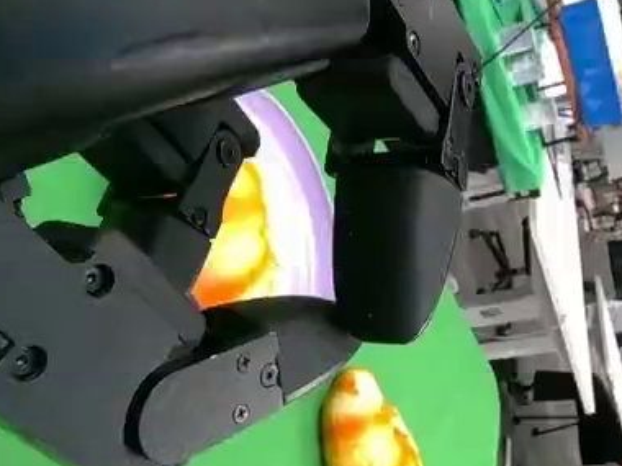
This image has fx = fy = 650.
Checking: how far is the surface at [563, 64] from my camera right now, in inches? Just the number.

41.8

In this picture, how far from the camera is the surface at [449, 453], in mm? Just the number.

652

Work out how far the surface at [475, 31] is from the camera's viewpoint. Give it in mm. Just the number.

1014

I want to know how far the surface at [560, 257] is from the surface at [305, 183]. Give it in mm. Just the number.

1016

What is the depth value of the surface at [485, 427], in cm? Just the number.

77.4

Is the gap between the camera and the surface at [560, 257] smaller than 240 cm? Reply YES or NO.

YES

